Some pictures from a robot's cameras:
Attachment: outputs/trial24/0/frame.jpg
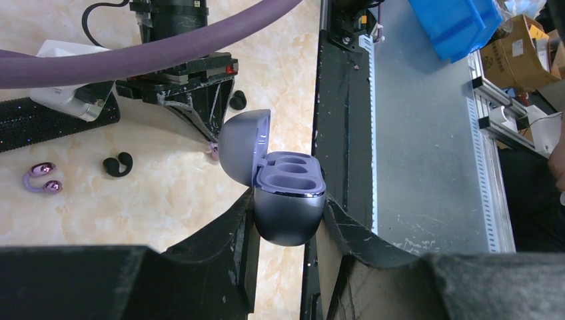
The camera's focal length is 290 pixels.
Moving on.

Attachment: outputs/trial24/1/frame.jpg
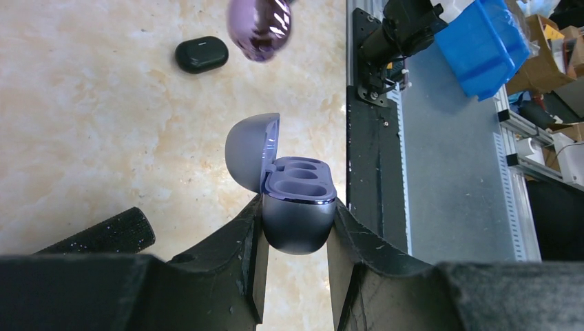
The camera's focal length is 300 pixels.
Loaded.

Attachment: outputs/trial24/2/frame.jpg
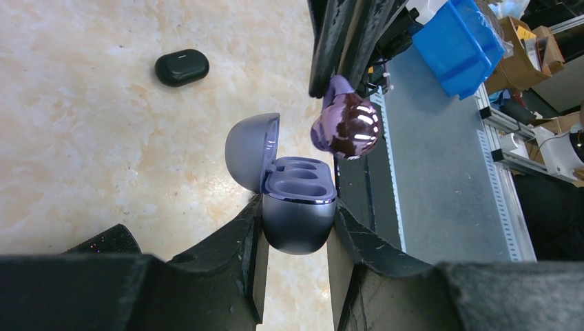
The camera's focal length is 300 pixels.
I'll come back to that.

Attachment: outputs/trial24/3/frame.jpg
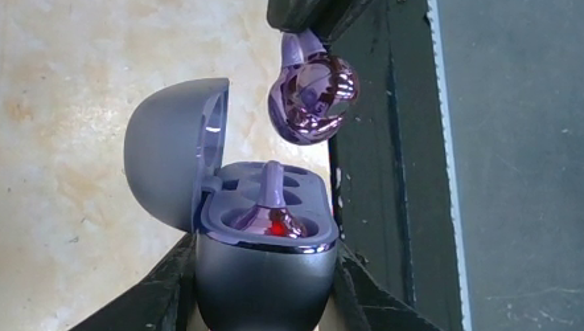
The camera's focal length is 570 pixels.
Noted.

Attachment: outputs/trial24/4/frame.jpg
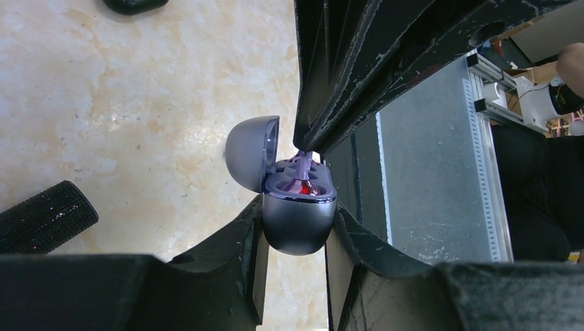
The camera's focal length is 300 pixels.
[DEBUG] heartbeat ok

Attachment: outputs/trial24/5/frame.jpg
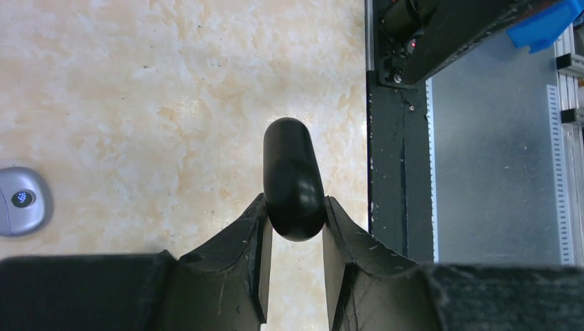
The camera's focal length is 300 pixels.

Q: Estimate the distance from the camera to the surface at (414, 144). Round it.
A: 48 centimetres
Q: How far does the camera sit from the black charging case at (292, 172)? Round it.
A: 12 centimetres
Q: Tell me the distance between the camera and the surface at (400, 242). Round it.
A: 45 centimetres
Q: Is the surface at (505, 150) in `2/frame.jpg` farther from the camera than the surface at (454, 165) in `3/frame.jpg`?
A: yes
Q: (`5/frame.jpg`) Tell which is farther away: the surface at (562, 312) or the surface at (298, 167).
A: the surface at (298, 167)
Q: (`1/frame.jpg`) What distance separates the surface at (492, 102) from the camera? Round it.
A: 78 centimetres
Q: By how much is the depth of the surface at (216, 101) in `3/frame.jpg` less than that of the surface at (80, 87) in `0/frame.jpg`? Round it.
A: 7 centimetres
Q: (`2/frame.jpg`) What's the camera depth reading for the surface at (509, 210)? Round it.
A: 71 centimetres
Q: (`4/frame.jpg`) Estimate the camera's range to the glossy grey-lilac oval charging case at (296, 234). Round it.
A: 10 centimetres
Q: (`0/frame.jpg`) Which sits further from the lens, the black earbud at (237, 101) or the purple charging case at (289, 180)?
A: the black earbud
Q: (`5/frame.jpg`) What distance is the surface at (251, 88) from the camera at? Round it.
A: 38 centimetres
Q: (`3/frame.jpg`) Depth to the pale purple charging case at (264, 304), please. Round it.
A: 10 centimetres
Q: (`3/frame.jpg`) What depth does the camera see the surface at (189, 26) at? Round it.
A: 36 centimetres
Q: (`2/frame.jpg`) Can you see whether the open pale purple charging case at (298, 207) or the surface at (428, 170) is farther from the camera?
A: the surface at (428, 170)
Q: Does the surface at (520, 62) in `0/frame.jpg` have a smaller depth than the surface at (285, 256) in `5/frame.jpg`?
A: no
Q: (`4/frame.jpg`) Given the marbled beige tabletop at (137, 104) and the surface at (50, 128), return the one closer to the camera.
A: the surface at (50, 128)
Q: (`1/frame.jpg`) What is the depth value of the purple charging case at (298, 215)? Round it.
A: 10 centimetres
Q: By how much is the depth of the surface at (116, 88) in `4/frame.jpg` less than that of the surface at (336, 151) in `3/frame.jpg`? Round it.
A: 14 centimetres
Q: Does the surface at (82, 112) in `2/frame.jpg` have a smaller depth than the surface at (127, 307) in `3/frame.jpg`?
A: no
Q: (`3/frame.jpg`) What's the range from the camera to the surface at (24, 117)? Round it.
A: 29 centimetres
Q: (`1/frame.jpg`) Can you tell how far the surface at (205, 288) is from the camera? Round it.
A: 5 centimetres
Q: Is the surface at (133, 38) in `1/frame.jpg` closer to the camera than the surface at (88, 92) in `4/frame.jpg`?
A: no
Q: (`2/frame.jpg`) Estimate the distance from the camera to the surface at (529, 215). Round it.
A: 81 centimetres
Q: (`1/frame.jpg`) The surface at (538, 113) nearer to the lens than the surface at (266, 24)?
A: no
